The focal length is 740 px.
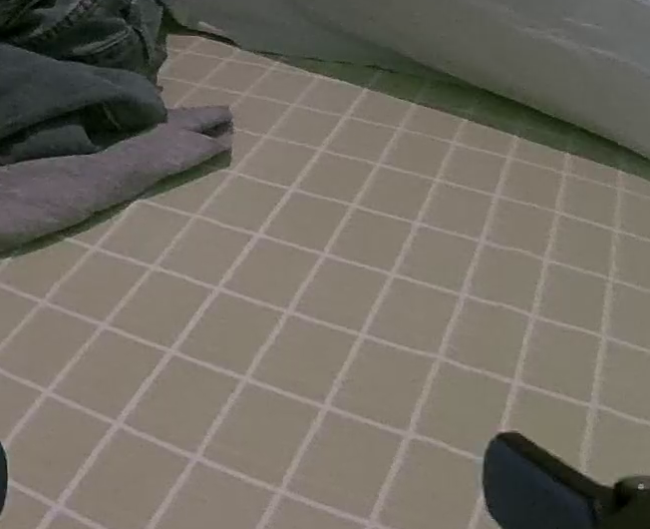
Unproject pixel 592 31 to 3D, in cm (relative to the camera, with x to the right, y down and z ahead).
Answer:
(16.9, -14.3, 42.7)

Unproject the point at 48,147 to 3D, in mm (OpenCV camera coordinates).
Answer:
(-163, -70, 417)

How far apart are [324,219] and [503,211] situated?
0.109 m

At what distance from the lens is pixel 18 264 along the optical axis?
38.4 cm

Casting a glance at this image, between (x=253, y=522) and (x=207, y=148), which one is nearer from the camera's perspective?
(x=253, y=522)

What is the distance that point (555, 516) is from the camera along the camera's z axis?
0.101 metres

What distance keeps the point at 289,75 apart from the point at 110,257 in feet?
0.787

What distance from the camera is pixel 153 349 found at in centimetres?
34.4

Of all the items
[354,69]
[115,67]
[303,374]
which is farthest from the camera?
[354,69]

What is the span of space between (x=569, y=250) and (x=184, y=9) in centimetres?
37.7

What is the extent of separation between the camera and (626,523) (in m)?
0.078

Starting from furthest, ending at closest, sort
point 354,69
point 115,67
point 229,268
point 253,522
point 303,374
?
1. point 354,69
2. point 115,67
3. point 229,268
4. point 303,374
5. point 253,522

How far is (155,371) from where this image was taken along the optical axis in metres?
0.334

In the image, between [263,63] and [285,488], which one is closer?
[285,488]

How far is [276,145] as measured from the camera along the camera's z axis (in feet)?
1.591

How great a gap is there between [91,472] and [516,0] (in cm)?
36.9

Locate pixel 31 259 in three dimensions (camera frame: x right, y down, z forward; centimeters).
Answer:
(-16.1, -0.3, 38.8)

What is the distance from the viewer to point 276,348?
0.349m

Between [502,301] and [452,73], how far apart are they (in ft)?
0.706

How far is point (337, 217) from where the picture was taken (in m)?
0.428

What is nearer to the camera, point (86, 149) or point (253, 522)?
point (253, 522)

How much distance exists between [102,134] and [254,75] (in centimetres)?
16.2

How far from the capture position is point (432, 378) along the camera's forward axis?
340mm
